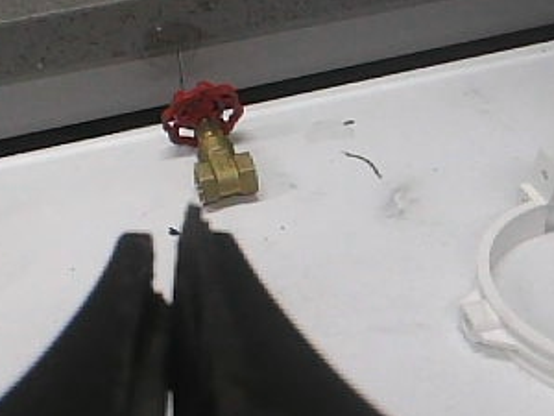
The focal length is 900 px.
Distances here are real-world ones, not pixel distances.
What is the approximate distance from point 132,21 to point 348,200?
173mm

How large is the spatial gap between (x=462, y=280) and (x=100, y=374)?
405 mm

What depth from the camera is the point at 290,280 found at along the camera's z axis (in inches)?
18.91

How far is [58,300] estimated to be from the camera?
0.476m

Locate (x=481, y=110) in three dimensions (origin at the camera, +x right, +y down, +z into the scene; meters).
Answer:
(0.129, -0.063, 0.592)

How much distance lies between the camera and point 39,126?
586 mm

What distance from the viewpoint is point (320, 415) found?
81 mm

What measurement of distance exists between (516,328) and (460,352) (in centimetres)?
2.9

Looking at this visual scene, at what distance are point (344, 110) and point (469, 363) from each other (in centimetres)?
21.7

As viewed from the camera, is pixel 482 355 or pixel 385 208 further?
pixel 385 208

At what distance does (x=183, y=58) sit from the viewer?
0.584 metres

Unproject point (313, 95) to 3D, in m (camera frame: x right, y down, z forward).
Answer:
(0.025, -0.076, 0.617)

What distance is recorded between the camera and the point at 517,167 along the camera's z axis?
0.545 metres

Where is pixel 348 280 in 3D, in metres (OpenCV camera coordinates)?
(0.036, 0.036, 0.479)

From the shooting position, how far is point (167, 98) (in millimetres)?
602

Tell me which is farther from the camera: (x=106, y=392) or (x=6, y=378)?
(x=6, y=378)

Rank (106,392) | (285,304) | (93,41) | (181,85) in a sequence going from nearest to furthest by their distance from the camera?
1. (106,392)
2. (285,304)
3. (93,41)
4. (181,85)

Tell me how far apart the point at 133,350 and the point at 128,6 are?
0.480 metres

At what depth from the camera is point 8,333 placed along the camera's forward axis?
18.13 inches

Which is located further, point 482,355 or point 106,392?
point 482,355

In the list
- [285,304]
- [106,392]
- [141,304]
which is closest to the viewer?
[106,392]

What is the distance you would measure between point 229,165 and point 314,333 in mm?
119

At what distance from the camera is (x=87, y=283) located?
0.484 m
